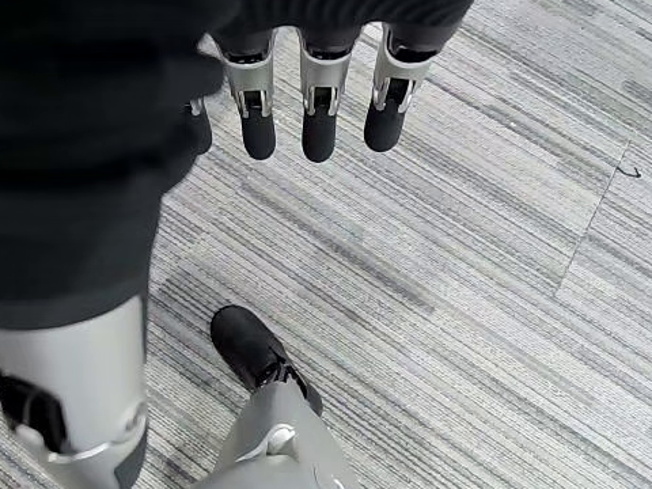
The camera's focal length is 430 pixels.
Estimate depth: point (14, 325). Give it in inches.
About 2.7 in
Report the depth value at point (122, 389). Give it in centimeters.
About 9.0 cm
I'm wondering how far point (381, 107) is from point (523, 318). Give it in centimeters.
About 51.6 cm
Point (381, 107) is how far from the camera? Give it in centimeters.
About 15.1 cm
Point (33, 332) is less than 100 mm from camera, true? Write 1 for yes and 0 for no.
1
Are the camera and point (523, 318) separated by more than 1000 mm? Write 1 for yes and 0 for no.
0
